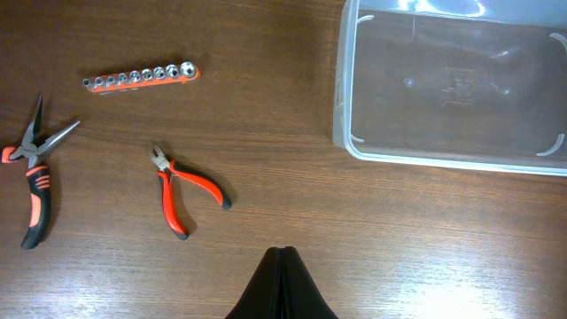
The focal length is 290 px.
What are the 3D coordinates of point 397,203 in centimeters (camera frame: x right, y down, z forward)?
(13.4, 5.2, 34.1)

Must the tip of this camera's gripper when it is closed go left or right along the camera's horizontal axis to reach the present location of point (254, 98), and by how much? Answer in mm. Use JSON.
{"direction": "left", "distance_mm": 33}

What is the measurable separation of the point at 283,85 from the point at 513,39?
0.927ft

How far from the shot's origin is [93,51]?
31.9cm

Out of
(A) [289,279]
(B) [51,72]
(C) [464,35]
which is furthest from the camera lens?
(C) [464,35]

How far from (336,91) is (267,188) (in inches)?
5.37

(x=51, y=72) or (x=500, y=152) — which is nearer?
(x=51, y=72)

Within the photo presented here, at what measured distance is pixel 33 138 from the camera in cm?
30.9

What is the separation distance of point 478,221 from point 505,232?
37 millimetres

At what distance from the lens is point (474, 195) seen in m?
0.345

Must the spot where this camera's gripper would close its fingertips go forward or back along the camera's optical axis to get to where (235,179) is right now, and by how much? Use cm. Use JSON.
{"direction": "forward", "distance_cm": 23.6}

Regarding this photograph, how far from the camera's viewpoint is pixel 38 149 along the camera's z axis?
308 mm

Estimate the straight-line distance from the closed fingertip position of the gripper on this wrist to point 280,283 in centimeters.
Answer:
2.2

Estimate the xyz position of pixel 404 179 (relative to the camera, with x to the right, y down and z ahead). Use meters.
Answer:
(0.142, 0.023, 0.340)

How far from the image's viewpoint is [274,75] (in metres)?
0.329

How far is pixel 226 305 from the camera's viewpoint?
33.5 cm

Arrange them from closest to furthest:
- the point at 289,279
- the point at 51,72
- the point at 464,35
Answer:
the point at 289,279, the point at 51,72, the point at 464,35

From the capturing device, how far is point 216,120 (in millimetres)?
328

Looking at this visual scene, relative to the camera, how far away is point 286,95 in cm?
33.1

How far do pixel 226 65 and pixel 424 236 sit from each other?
308mm

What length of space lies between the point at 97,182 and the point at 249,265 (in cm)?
19.7

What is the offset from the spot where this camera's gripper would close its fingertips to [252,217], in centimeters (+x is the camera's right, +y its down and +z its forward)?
(-3.6, 3.3, 23.8)

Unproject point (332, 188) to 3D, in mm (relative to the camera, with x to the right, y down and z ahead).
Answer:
(56, 33, 336)

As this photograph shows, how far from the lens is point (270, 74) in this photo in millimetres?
329

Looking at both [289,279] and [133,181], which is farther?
[133,181]

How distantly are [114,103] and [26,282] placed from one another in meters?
0.227

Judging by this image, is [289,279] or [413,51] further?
[413,51]
